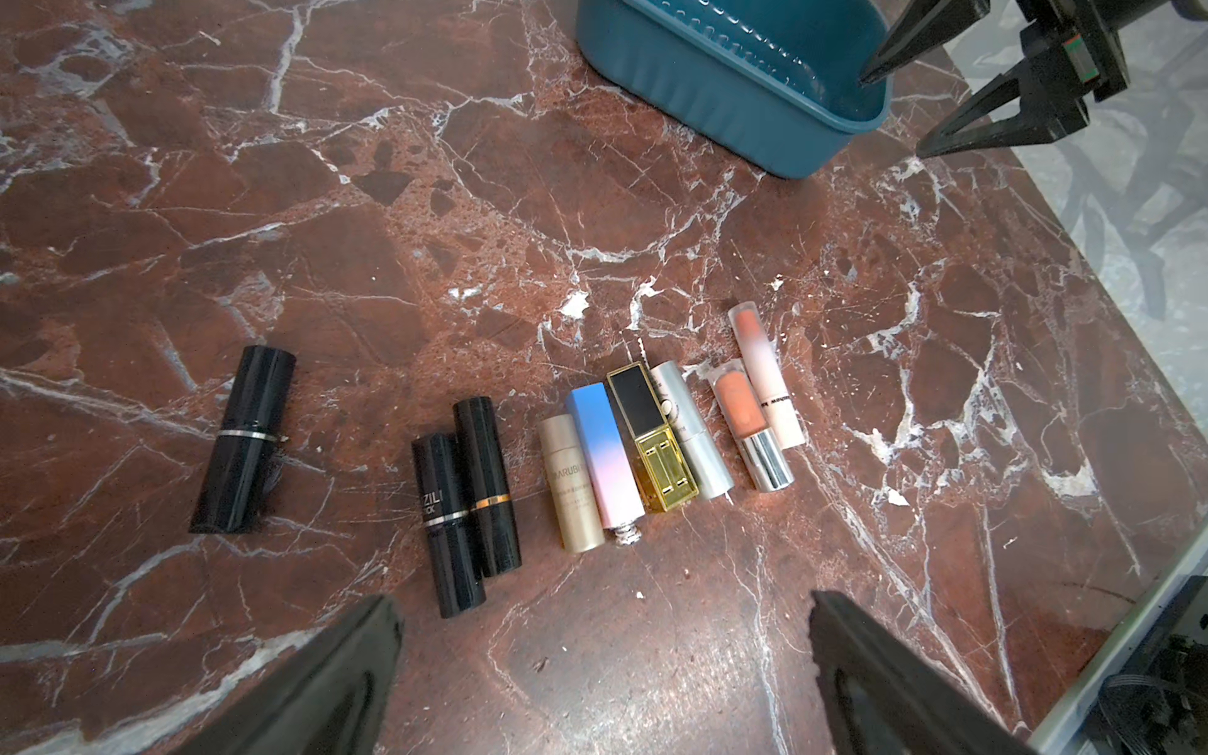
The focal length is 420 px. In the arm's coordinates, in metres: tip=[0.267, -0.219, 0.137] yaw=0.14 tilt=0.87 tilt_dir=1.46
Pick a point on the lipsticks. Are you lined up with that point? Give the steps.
Lipsticks: pixel (604, 452)
Spot straight below the gripper: (529, 579)
Gap right in the picture ≈ 0.032 m
Gap up in the picture ≈ 0.057 m
Picture right, in the arm's axes = (cos(yaw), sin(yaw)) = (cos(0.14), sin(0.14)) = (0.990, 0.140)
Picture up, in the arm's axes = (-sin(yaw), cos(yaw)) = (-0.140, 0.990)
Move = gap right * picture right + gap up * picture up = 0.032 * (0.990, 0.140) + 0.057 * (-0.140, 0.990) = (0.024, 0.061) m
Target = tip + move = (0.267, -0.219) + (0.024, 0.061) = (0.291, -0.158) m
Distance to move = sqrt(0.024^2 + 0.061^2) = 0.066 m
Lined up (within 0.02 m)? 0.066 >= 0.02, so no
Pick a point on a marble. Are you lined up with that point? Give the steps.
Marble: pixel (392, 195)
Spot straight below the gripper: (529, 579)
Gap right in the picture ≈ -0.093 m
Gap up in the picture ≈ 0.196 m
Picture right, in the arm's axes = (cos(yaw), sin(yaw)) = (cos(0.14), sin(0.14)) = (0.990, 0.140)
Picture up, in the arm's axes = (-sin(yaw), cos(yaw)) = (-0.140, 0.990)
Move = gap right * picture right + gap up * picture up = -0.093 * (0.990, 0.140) + 0.196 * (-0.140, 0.990) = (-0.120, 0.181) m
Target = tip + move = (0.267, -0.219) + (-0.120, 0.181) = (0.147, -0.038) m
Distance to move = sqrt((-0.120)^2 + 0.181^2) = 0.217 m
Lined up (within 0.02 m)? 0.217 >= 0.02, so no
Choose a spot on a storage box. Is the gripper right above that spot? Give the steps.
Storage box: pixel (720, 90)
Spot straight below the gripper: (529, 579)
Gap right in the picture ≈ 0.108 m
Gap up in the picture ≈ 0.292 m
Picture right, in the arm's axes = (cos(yaw), sin(yaw)) = (cos(0.14), sin(0.14)) = (0.990, 0.140)
Picture up, in the arm's axes = (-sin(yaw), cos(yaw)) = (-0.140, 0.990)
Move = gap right * picture right + gap up * picture up = 0.108 * (0.990, 0.140) + 0.292 * (-0.140, 0.990) = (0.066, 0.304) m
Target = tip + move = (0.267, -0.219) + (0.066, 0.304) = (0.333, 0.085) m
Distance to move = sqrt(0.066^2 + 0.304^2) = 0.311 m
Lined up (within 0.02 m)? 0.311 >= 0.02, so no
